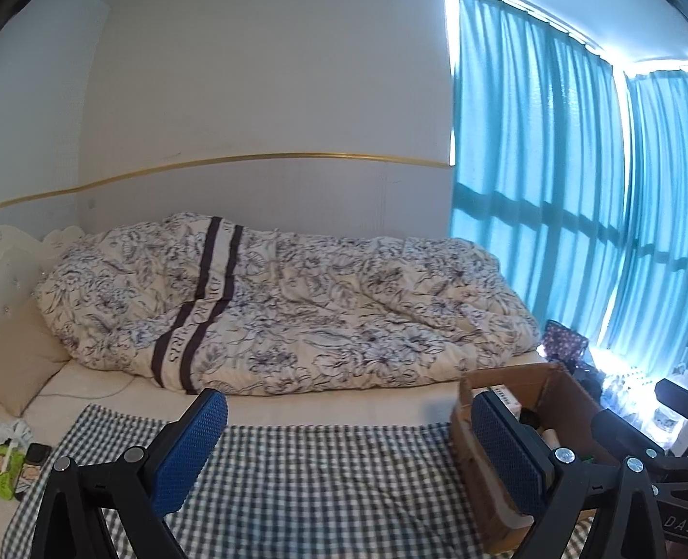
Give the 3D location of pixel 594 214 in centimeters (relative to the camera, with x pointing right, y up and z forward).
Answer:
(169.2, 50.0, 146.1)

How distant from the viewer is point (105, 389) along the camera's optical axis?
0.561 metres

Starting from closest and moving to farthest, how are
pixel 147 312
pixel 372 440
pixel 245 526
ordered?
pixel 245 526 → pixel 372 440 → pixel 147 312

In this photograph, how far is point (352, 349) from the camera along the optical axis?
2.195 ft

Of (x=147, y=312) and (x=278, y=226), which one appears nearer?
(x=147, y=312)

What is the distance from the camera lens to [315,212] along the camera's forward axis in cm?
132.6

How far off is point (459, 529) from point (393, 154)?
1365 mm

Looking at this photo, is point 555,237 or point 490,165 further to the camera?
point 555,237

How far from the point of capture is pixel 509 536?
0.734 feet

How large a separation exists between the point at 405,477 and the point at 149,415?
1.818ft

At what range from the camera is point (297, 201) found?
130.5 cm

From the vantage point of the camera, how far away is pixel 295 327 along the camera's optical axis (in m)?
0.780

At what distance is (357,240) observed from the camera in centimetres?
107.2

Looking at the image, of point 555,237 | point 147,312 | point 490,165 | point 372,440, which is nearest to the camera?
point 372,440

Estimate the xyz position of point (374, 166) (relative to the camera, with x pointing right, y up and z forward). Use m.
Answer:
(0.136, 0.519, 1.289)

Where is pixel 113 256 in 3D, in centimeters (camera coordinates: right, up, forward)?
(-77.3, 9.8, 77.8)

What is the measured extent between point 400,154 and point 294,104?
0.543 meters

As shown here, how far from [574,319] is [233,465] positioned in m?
2.326

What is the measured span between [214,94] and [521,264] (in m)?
1.890

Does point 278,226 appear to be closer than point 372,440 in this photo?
No

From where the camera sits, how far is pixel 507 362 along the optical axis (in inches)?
27.48

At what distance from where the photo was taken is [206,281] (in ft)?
2.870

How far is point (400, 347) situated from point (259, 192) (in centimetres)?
96.5
